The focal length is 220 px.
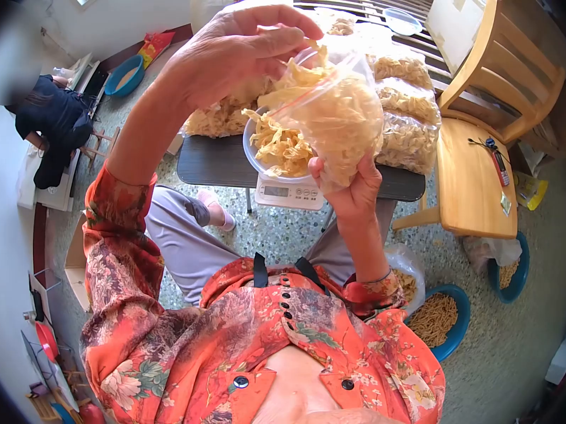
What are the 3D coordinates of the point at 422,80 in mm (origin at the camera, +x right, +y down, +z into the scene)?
(297, -280, 330)

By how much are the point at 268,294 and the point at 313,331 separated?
4.33 inches

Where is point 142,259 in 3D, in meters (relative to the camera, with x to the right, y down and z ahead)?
(-0.187, 0.064, 0.241)

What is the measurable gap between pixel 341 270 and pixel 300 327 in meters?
0.24

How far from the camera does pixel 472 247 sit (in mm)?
782

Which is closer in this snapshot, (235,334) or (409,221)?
(235,334)

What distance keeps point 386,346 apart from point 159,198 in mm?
573

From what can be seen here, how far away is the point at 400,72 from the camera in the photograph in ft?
1.09

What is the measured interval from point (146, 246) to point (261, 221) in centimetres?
71.5

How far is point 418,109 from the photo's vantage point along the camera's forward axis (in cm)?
32.9

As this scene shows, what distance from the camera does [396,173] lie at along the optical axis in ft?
1.45

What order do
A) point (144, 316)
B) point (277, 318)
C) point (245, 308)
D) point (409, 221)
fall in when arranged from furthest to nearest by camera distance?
1. point (409, 221)
2. point (245, 308)
3. point (277, 318)
4. point (144, 316)

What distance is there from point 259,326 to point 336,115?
9.82 inches

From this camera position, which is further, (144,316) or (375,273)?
(375,273)

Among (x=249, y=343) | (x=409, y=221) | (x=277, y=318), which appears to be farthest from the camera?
(x=409, y=221)

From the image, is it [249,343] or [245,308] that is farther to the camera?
[245,308]

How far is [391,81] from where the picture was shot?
1.089ft

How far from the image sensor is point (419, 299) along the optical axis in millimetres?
610

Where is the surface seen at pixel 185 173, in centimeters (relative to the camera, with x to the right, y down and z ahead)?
(-23.0, -9.0, 47.2)

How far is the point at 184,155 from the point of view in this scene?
0.48m

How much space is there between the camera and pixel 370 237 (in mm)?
301

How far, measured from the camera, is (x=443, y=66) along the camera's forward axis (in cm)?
56.6

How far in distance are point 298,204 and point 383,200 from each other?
0.20m
